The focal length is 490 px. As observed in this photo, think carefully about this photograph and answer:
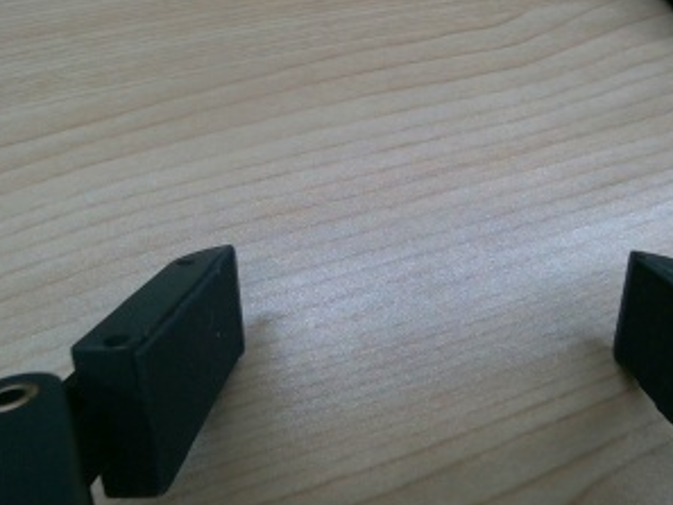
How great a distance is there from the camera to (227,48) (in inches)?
6.13

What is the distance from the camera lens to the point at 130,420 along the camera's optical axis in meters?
0.065

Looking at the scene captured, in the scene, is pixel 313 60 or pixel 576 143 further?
pixel 313 60

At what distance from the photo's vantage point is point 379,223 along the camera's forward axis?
124 millimetres

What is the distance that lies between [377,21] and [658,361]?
129 mm

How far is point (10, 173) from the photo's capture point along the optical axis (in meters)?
0.139

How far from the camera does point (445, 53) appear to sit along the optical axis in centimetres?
14.9

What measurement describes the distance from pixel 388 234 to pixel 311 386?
1.62 inches

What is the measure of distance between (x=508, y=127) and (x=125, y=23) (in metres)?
0.125

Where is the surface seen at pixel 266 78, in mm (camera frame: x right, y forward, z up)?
(-21, 149, 52)

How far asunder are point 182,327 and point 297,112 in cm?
8.7

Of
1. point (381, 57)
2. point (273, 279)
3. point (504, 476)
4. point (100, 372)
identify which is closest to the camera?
point (100, 372)

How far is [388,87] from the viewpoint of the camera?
145mm

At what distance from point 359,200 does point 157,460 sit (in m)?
0.079

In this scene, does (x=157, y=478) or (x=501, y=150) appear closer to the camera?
(x=157, y=478)

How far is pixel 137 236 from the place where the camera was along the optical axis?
12.7 centimetres

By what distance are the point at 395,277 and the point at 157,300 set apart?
5.9 cm

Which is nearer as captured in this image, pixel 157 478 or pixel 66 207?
pixel 157 478

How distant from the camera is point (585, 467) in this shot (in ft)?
0.310

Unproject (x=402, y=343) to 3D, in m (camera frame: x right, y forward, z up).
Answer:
(0.015, 0.110, -0.020)

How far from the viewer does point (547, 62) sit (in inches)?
5.72

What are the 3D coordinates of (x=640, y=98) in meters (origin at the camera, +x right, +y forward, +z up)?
(0.090, 0.136, 0.046)

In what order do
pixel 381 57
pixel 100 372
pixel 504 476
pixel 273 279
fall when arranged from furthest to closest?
pixel 381 57 → pixel 273 279 → pixel 504 476 → pixel 100 372
